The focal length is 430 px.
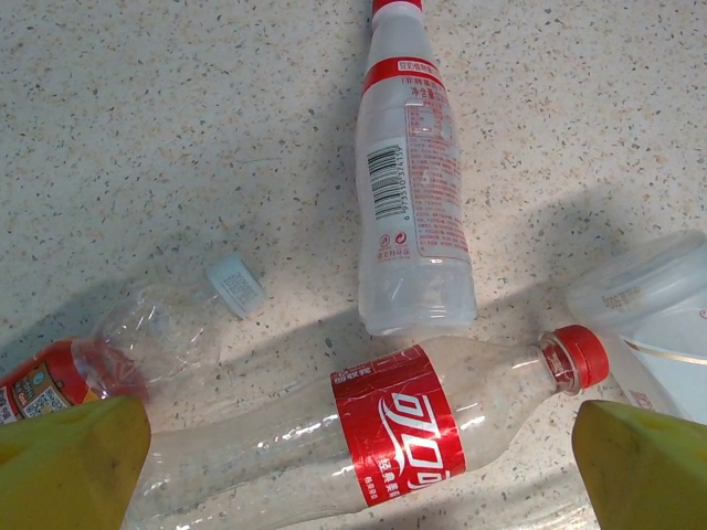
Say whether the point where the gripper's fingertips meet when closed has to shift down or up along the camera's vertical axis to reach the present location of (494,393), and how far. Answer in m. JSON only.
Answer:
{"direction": "down", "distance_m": 0.023}

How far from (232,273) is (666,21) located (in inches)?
12.43

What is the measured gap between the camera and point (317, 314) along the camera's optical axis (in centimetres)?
24.5

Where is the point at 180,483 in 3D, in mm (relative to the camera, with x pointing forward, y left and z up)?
(229, 93, -117)

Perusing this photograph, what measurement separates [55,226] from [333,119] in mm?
179

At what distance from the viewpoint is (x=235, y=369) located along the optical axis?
240 millimetres

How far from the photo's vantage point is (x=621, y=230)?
253mm

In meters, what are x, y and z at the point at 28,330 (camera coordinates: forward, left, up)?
(0.244, 0.186, -0.038)

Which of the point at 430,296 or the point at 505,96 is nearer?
the point at 430,296

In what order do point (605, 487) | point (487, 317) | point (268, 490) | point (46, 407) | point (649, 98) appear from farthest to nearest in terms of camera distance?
1. point (649, 98)
2. point (487, 317)
3. point (268, 490)
4. point (46, 407)
5. point (605, 487)

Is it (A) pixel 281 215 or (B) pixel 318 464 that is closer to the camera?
(B) pixel 318 464

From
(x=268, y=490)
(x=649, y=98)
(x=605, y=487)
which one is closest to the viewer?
(x=605, y=487)

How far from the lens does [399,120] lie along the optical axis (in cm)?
20.8

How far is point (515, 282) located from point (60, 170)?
28.1cm

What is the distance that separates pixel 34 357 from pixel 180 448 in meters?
0.086

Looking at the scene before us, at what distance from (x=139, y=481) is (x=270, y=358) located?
9.4cm

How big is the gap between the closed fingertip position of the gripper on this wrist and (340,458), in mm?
97

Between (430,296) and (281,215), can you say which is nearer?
(430,296)

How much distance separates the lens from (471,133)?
264mm

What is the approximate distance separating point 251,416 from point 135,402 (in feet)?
0.445

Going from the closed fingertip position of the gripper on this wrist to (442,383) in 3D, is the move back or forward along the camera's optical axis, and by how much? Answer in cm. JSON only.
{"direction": "forward", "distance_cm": 8.7}

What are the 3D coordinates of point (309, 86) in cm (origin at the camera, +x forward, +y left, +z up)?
(26.9, 2.7, 11.2)

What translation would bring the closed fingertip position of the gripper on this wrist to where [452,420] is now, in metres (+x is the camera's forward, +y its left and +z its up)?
(0.082, -0.039, -0.029)

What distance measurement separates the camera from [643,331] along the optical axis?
0.189 m

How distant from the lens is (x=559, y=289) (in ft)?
0.811

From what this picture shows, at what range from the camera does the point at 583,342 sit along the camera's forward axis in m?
0.200

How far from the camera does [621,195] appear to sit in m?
0.257
